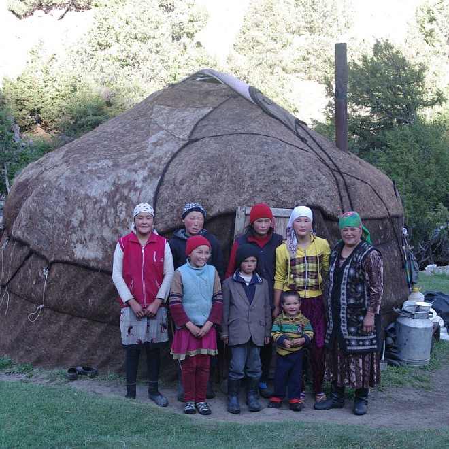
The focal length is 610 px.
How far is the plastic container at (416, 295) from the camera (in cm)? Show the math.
Edges: (408, 296), (424, 296)
Real size ≈ 16.1 cm
Apparent size = 424 - 408 = 16 px
Depth = focal length × real size / apparent size = 610 × 16.1 / 16 = 613.8 cm
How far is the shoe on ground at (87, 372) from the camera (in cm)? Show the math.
Edges: (76, 370), (98, 373)
Real size ≈ 18.6 cm
Apparent size = √((98 - 76)² + (373 - 370)²) = 22 px
Depth = focal length × real size / apparent size = 610 × 18.6 / 22 = 515.7 cm
